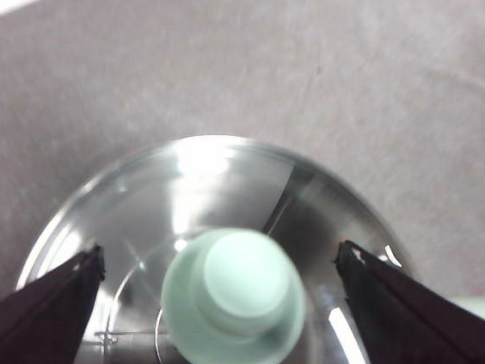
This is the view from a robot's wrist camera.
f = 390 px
- Camera distance of the green knob located at (234,294)? Round it.
- 0.11 meters
